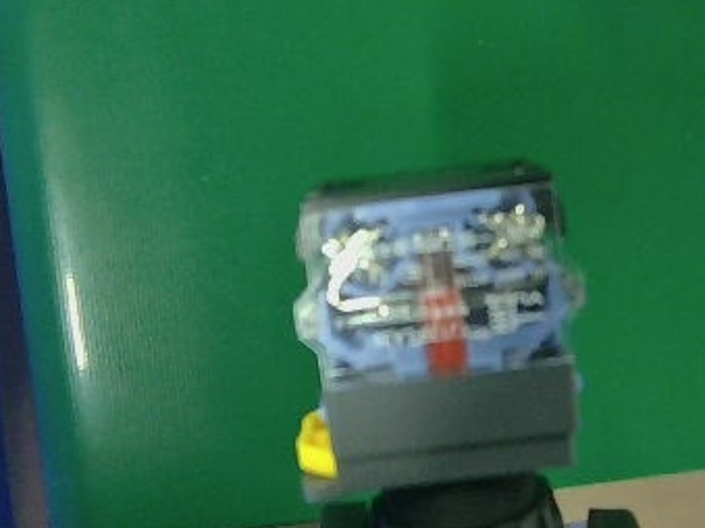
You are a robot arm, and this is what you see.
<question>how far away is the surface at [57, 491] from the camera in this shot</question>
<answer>around 23 cm</answer>
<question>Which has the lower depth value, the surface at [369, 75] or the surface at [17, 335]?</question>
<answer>the surface at [369, 75]</answer>
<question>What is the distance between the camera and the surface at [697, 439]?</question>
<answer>around 23 cm</answer>
